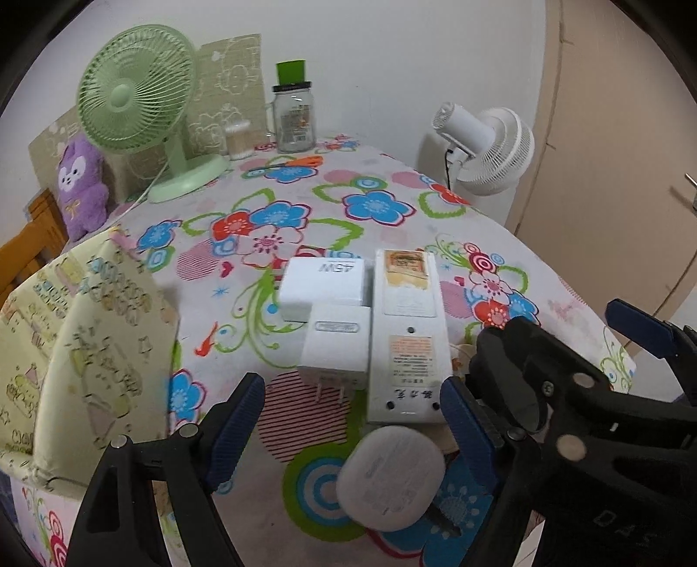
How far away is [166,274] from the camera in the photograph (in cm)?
22.4

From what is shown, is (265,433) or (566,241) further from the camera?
(566,241)

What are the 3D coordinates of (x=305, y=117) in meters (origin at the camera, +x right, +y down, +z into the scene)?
(-0.083, -0.338, 0.393)

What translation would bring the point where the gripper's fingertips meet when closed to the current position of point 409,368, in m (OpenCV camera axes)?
(0.030, -0.002, 0.001)

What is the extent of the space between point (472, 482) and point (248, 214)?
0.331 m

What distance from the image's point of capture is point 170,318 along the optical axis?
16.5cm

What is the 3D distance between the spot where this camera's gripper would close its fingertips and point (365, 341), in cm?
2.5

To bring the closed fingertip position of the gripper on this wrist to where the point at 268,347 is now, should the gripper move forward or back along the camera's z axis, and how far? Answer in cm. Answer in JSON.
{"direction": "forward", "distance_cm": 4.3}

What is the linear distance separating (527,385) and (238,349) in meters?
0.184

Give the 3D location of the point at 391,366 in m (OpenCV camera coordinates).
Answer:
(0.020, 0.031, 0.133)

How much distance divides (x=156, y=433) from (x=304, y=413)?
3.75 inches

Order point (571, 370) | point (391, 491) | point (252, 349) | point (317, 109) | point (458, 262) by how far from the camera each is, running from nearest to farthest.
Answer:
point (571, 370) → point (391, 491) → point (252, 349) → point (458, 262) → point (317, 109)

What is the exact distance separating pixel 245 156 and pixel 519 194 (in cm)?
114.8

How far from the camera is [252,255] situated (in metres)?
0.236

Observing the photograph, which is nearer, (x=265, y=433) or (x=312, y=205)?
(x=265, y=433)

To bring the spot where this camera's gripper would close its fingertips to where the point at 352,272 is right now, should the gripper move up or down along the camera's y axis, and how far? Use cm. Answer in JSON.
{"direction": "up", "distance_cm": 5.7}

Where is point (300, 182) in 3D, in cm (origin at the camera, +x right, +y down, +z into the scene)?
(-7.0, -17.0, 34.1)

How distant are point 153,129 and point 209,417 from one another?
0.410m

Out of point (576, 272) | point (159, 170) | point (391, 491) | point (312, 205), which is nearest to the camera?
point (391, 491)

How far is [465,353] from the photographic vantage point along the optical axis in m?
0.167

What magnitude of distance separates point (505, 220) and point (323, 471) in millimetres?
1376

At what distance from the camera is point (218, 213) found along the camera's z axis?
299mm

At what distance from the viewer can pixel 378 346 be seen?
0.141 metres

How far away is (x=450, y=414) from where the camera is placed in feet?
0.323

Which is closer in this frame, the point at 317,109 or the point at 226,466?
the point at 226,466

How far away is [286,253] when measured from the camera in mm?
236

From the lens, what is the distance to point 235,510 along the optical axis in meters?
0.104
